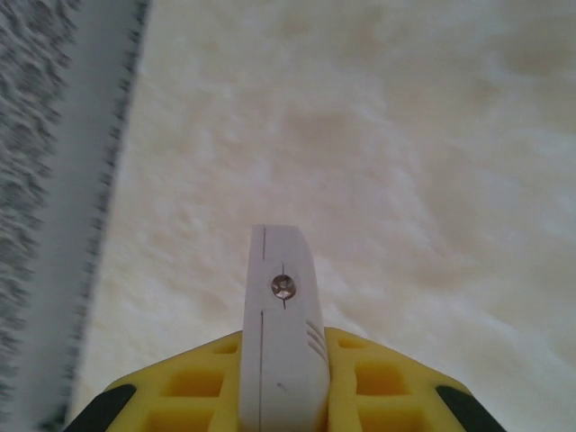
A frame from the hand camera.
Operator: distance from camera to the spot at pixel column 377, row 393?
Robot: It's roughly 72 mm from the lens.
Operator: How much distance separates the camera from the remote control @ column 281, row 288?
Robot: 75 mm.
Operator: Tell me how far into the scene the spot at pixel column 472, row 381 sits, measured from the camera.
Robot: Roughly 221 mm from the viewpoint.
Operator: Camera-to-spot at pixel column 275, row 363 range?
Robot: Roughly 63 mm from the viewpoint.
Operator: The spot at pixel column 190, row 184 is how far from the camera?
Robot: Close to 335 mm.
